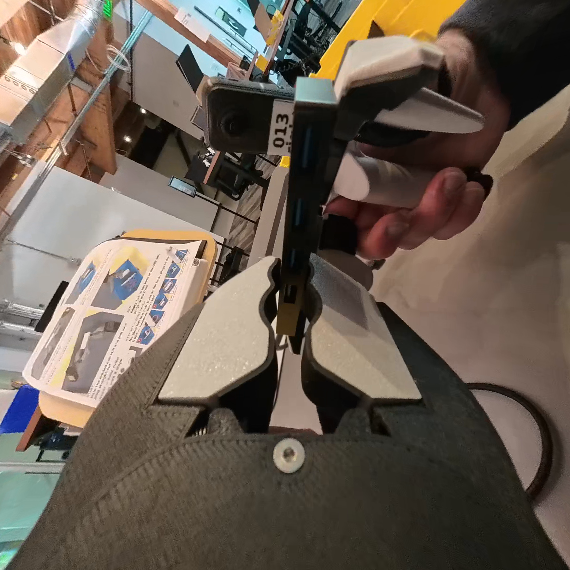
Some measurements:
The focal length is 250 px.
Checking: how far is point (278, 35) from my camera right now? 269 centimetres
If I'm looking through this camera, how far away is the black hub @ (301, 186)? 8 centimetres
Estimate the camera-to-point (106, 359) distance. 41 centimetres
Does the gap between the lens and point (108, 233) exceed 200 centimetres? yes
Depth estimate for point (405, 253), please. 28 centimetres
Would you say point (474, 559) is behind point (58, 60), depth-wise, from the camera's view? no
